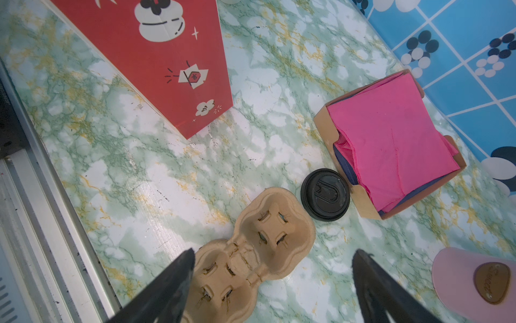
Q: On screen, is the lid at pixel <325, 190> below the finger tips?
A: No.
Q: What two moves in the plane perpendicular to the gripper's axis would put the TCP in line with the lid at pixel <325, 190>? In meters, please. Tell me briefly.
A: The gripper should go 0.102 metres right and 0.108 metres down.
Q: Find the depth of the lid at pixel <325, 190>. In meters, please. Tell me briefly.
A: Its depth is about 0.330 metres.
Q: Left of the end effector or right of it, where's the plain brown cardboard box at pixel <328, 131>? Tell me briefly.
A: The answer is right.
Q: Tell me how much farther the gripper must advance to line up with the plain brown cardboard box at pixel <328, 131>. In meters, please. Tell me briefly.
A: The plain brown cardboard box at pixel <328, 131>: 0.265 metres.
